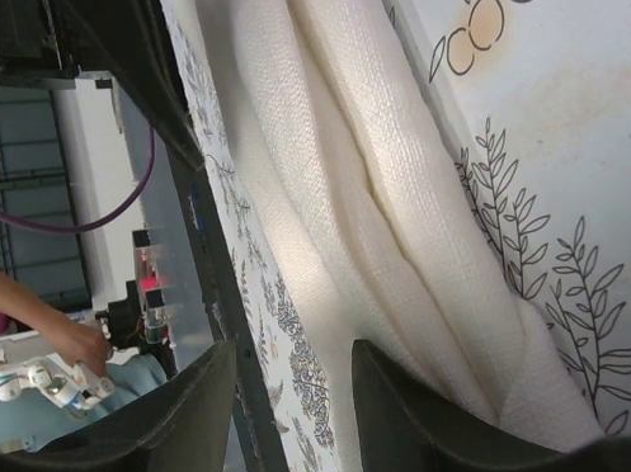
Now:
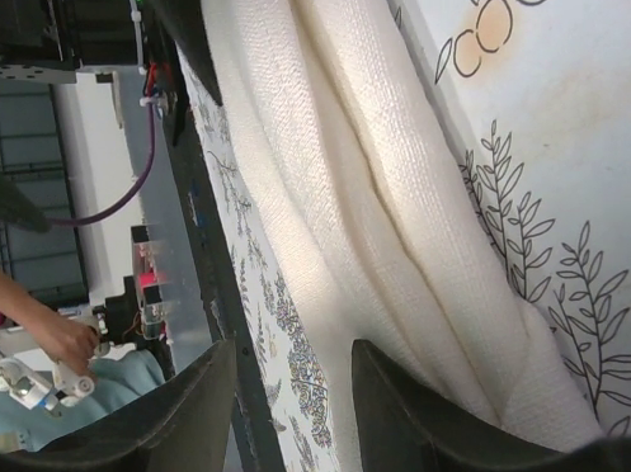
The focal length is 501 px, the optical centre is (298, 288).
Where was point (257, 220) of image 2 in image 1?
[256, 221]
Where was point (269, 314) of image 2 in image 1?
[270, 315]
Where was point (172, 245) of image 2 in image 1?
[173, 249]
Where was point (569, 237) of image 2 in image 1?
[564, 233]
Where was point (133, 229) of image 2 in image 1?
[135, 233]
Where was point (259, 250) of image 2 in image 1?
[259, 252]
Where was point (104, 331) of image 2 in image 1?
[108, 336]
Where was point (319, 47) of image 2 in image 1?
[313, 48]
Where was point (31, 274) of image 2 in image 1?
[34, 280]
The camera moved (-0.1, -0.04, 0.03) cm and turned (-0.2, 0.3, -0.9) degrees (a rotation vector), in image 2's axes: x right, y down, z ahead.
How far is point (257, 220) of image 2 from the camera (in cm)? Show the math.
Same point in image 1: (256, 221)
Lens distortion: small
Corrected for the turn = (256, 221) rotated by (0.2, -0.3, 0.9) degrees = (254, 219)
Parallax in x = 254 − 257 = -3 px, too small to triangulate
Depth ≈ 24.7 cm
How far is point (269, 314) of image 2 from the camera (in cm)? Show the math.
Same point in image 1: (270, 315)
Lens distortion: small
Corrected for the turn = (270, 315) rotated by (0.2, -0.3, 0.9) degrees = (267, 313)
Parallax in x = 267 − 269 = -2 px, too small to triangulate
Depth ≈ 25.5 cm
